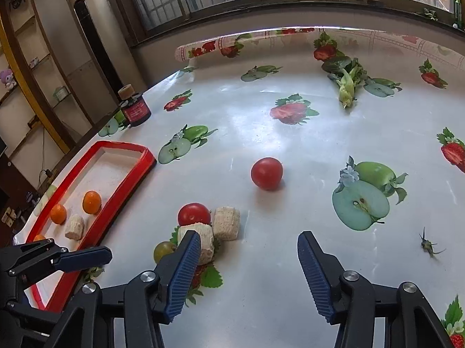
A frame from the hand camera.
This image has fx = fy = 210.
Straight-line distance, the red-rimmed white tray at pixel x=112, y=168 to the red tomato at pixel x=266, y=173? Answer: 0.286 m
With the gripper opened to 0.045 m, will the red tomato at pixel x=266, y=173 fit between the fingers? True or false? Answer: true
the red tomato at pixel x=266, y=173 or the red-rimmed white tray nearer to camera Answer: the red tomato
